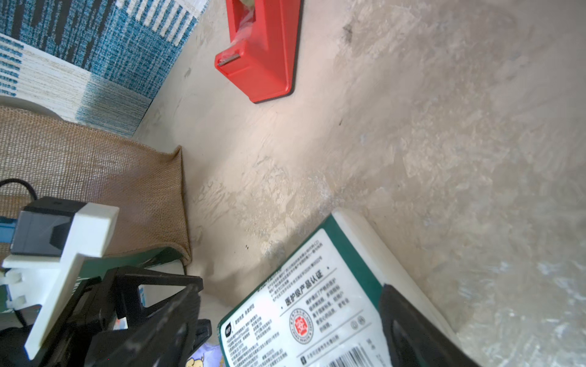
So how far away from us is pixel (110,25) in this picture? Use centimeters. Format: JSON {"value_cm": 37.5}
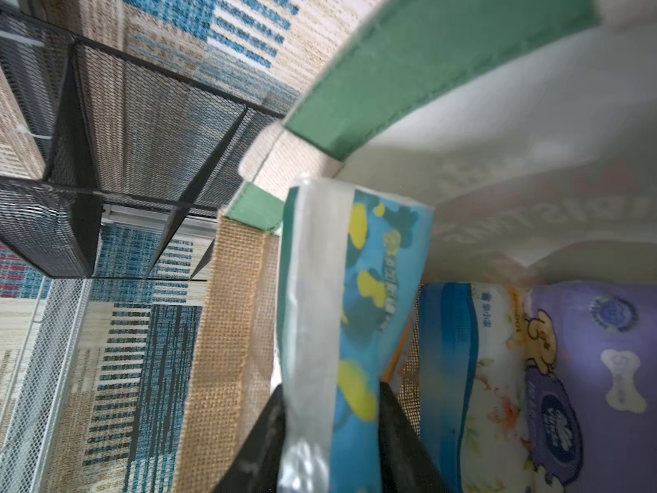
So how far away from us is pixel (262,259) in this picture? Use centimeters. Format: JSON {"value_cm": 18.4}
